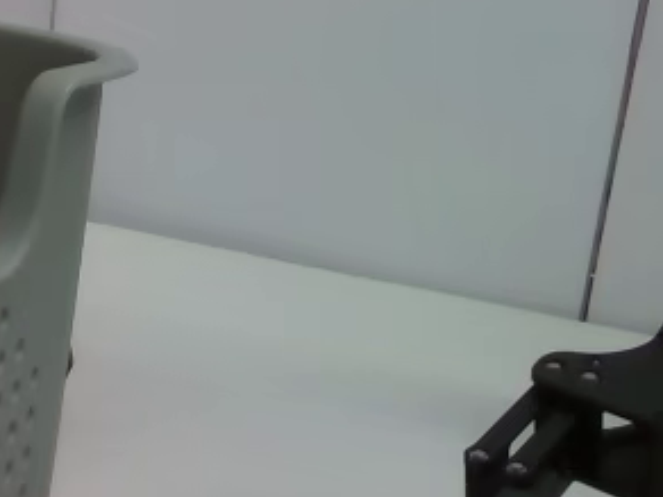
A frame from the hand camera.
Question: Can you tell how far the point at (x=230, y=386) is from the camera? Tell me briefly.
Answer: Depth: 69.0 cm.

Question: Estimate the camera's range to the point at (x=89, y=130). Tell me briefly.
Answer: Approximately 33.2 cm.

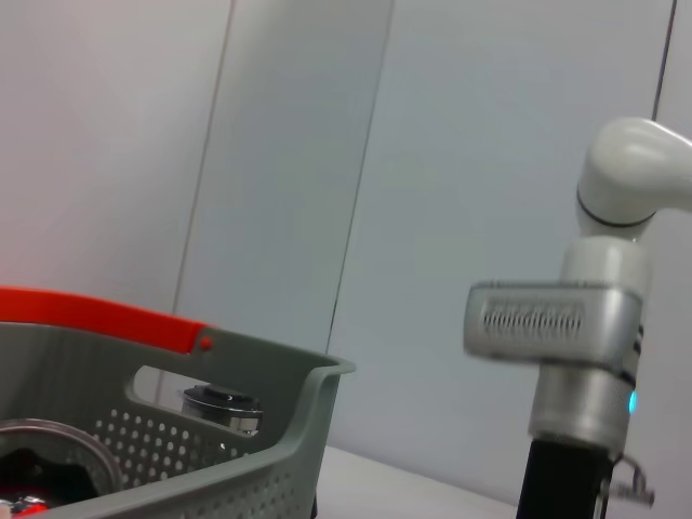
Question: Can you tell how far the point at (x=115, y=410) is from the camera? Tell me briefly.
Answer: Depth: 46.8 cm.

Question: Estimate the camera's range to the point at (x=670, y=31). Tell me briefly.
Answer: Approximately 86.7 cm.

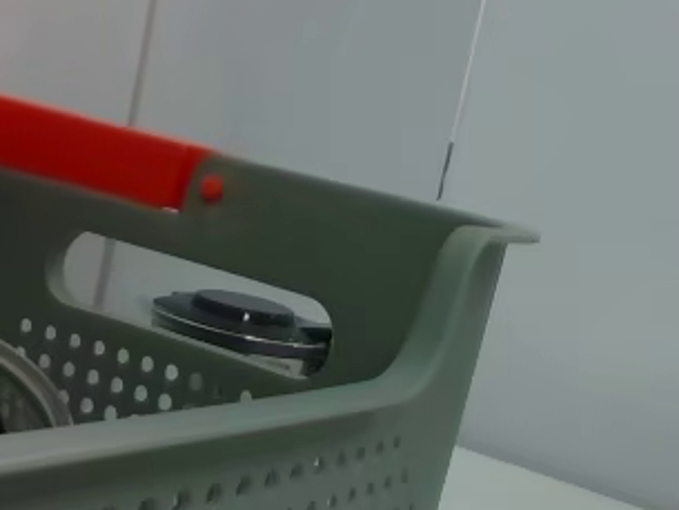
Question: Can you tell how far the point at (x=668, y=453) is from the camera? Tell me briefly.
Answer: Depth: 92.0 cm.

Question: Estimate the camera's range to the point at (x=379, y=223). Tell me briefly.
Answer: Approximately 40.8 cm.

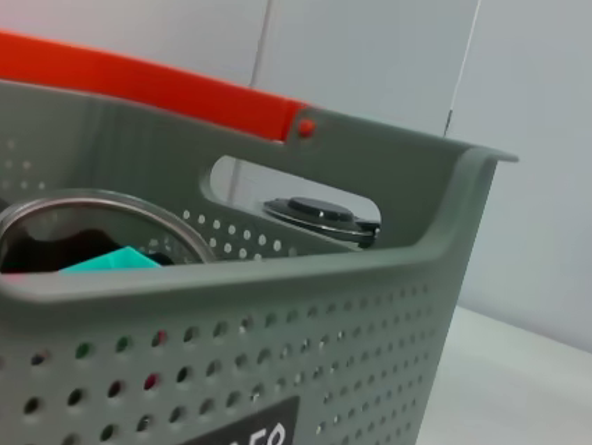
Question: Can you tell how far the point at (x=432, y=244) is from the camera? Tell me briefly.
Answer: Depth: 29.5 cm.

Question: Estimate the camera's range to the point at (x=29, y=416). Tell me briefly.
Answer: Approximately 17.2 cm.

